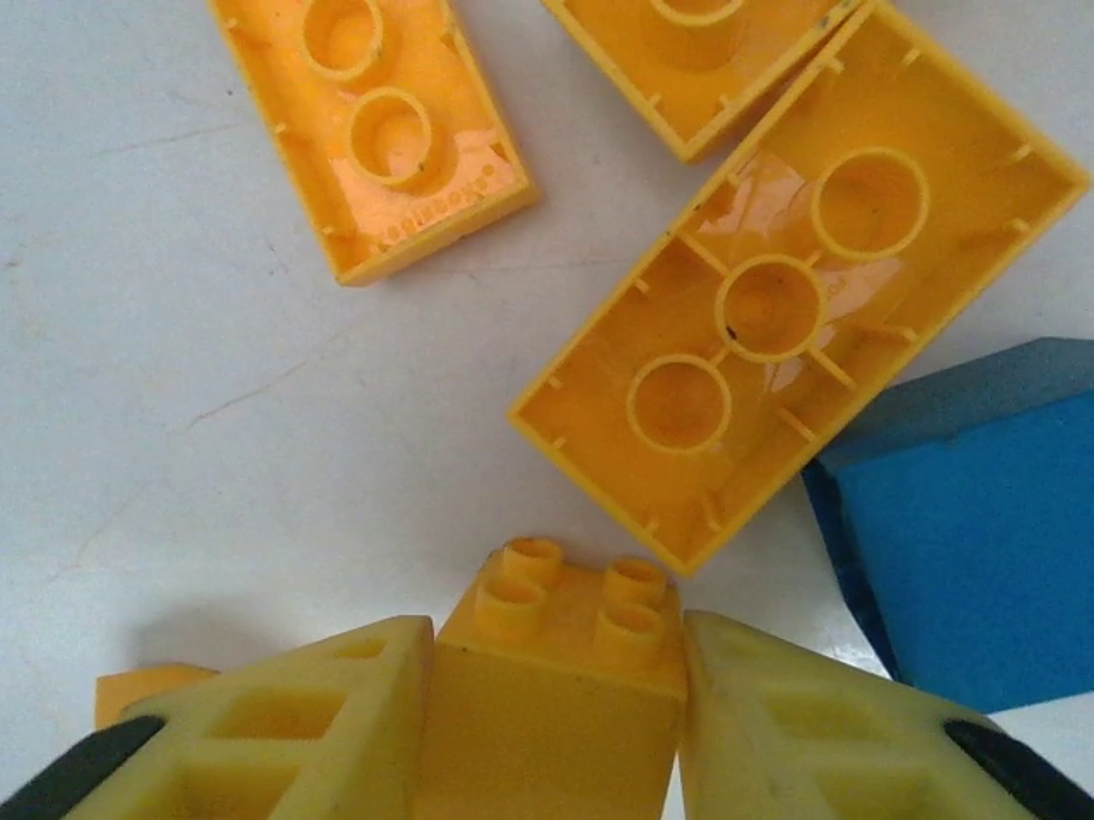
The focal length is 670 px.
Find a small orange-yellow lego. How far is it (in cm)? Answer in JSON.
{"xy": [561, 658], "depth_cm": 8.1}
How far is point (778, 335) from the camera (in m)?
0.083
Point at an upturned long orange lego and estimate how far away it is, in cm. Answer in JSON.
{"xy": [795, 291], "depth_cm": 8.2}
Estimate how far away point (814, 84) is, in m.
0.076
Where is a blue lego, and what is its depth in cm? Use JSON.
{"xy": [964, 547], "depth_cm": 7.1}
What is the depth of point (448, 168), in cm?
9.8
